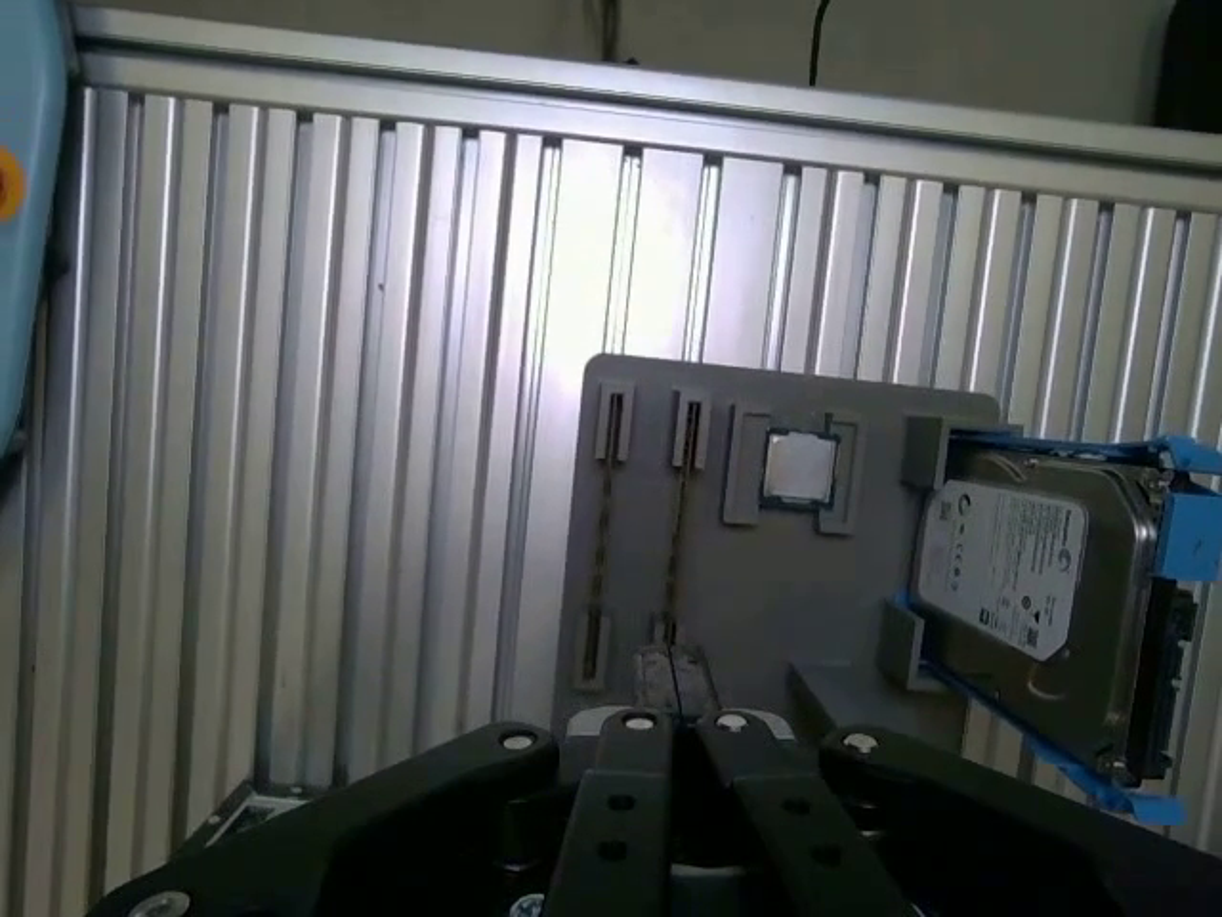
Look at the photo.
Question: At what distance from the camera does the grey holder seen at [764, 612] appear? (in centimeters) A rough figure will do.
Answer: The depth is 37 centimeters.

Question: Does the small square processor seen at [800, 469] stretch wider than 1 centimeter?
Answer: Yes.

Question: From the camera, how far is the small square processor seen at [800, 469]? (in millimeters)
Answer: It's about 356 millimeters away.

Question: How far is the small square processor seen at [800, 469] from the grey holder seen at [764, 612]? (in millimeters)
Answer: roughly 74 millimeters

